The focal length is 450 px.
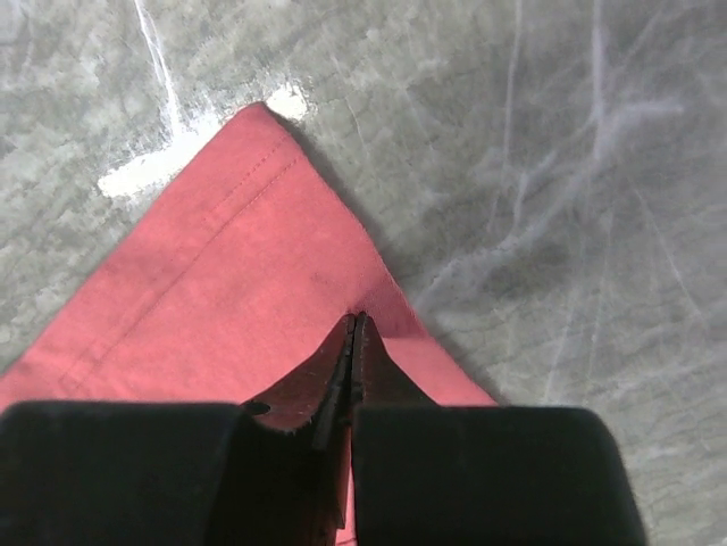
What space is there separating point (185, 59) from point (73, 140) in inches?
1.75

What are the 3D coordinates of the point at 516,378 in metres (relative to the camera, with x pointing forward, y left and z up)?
(0.161, -0.052, -0.039)

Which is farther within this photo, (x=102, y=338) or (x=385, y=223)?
(x=102, y=338)

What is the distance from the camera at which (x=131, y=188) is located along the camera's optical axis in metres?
0.137

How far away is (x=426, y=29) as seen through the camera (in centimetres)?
11.3

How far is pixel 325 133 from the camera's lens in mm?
126

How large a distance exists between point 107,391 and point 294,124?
0.423ft

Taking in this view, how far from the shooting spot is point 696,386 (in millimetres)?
158

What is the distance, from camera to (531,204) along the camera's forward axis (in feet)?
0.432

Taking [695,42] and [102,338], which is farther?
[102,338]

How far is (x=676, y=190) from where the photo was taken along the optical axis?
0.127 meters

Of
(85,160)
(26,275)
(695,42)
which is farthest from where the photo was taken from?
(26,275)

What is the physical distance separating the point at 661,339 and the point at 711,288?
0.073 feet

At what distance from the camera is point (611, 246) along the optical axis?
5.36 inches

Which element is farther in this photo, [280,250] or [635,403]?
[635,403]

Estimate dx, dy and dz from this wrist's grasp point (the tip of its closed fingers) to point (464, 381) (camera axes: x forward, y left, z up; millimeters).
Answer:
(12, -38, -21)

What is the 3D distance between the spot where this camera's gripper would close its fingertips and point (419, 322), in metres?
0.021

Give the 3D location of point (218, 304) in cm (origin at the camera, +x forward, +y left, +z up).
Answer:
(15.1, 5.2, -1.1)

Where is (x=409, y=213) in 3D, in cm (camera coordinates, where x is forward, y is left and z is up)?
(13.5, -1.1, 1.7)

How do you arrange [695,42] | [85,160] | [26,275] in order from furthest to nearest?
[26,275] → [85,160] → [695,42]

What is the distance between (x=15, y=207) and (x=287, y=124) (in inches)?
3.77

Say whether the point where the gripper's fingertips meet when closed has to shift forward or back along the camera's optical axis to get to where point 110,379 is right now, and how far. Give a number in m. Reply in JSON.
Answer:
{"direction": "forward", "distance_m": 0.020}

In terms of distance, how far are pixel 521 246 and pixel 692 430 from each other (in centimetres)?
10.6

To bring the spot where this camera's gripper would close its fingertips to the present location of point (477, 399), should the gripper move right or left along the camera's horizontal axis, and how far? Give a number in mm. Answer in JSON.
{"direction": "right", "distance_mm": 44}

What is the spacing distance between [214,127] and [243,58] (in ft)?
0.069

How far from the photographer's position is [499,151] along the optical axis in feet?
0.412

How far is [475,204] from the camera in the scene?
13.3 cm
